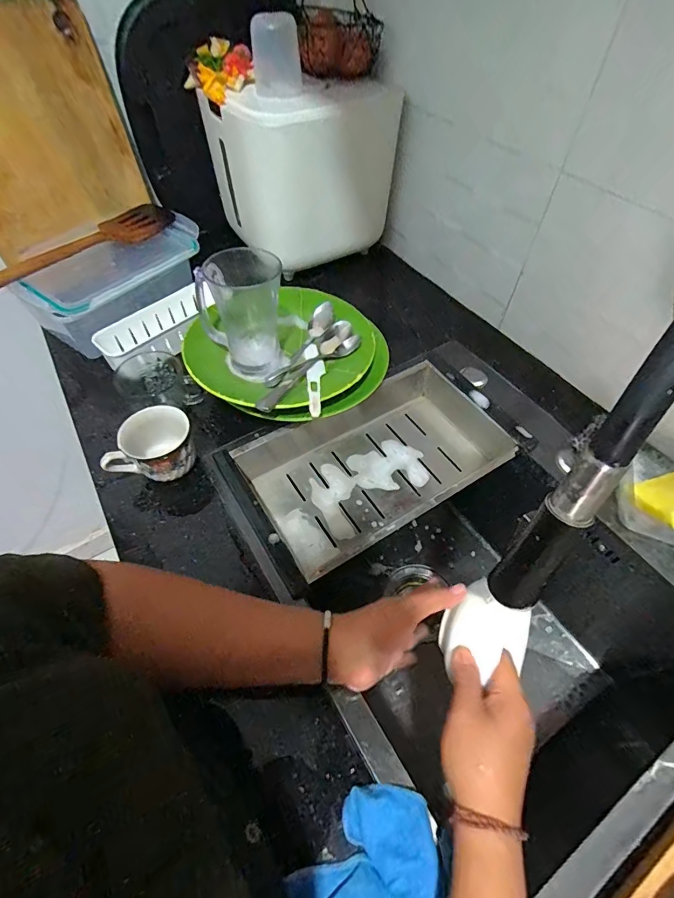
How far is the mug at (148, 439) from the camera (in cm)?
49.3
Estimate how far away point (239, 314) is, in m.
0.46
